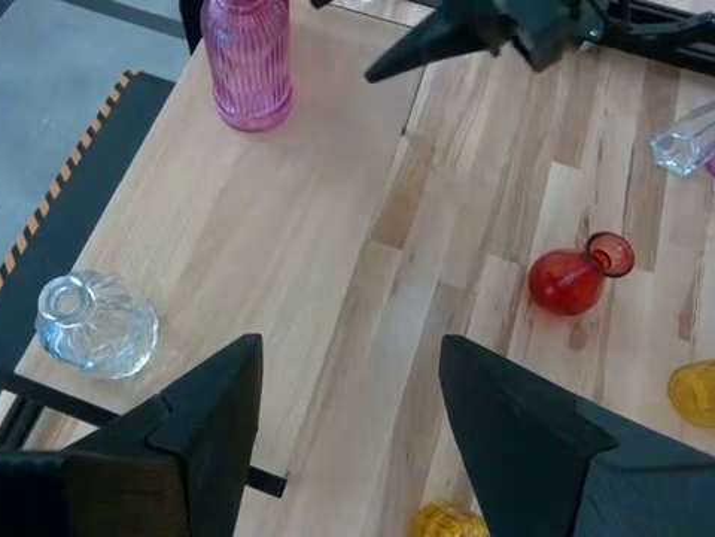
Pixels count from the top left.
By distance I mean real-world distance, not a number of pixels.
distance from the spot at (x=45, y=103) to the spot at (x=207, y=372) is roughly 71.6 inches
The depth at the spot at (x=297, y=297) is 13.7 inches.
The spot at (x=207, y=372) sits 3.2 inches from the camera.
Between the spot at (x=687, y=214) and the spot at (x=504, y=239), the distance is 8.8 inches.
